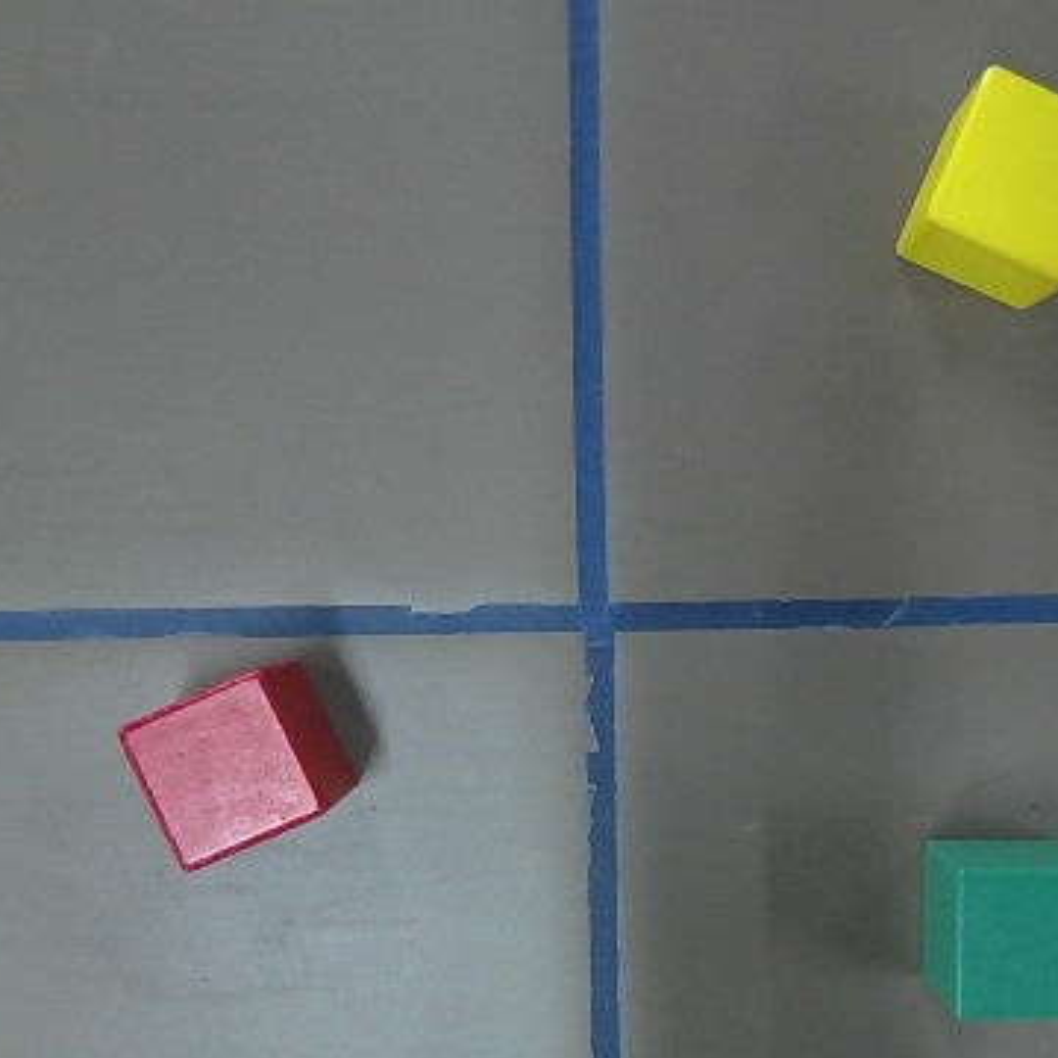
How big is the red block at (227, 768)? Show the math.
Physical span: about 6.2 cm
Edges: (150, 802), (331, 723)
Apparent span = sqrt((331 - 150)^2 + (802 - 723)^2) = 197 px
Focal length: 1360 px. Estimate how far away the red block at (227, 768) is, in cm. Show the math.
Depth = focal length * physical span / apparent span = 1360 * 6.2 / 197 = 42.8 cm
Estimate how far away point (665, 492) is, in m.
0.46
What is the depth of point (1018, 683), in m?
0.47
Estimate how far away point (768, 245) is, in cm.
45.1
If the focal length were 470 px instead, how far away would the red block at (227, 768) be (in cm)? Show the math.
Depth = focal length * physical span / apparent span = 470 * 6.2 / 197 = 14.8 cm
